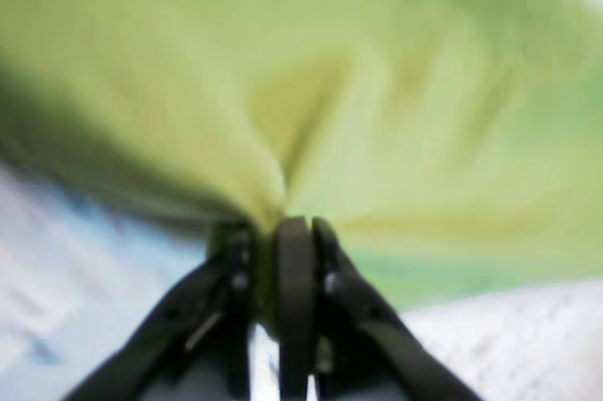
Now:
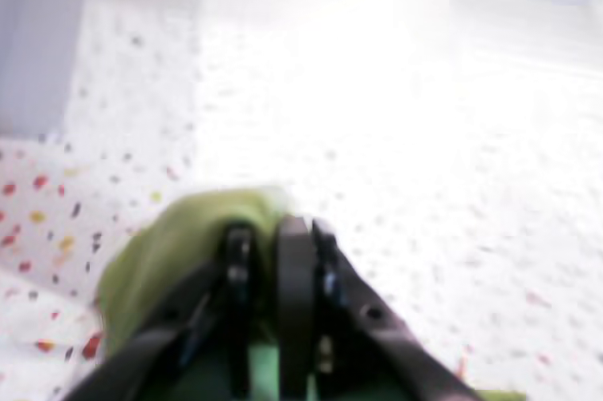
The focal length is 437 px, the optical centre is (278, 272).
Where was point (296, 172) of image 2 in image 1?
out of view
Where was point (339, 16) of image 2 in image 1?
out of view
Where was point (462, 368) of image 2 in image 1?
[443, 201]
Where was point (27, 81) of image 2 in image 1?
out of view
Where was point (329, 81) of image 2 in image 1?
out of view
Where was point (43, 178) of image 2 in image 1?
out of view
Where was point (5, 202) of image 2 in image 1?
out of view
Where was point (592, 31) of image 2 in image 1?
out of view
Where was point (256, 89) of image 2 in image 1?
out of view
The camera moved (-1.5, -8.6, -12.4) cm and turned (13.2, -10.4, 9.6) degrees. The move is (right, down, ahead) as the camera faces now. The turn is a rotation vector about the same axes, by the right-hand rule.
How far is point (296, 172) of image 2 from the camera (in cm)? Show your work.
In image 1: out of view, so can't triangulate
Depth ≈ 41.6 cm
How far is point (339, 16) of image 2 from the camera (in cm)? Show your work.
In image 1: out of view, so can't triangulate
Depth ≈ 50.7 cm
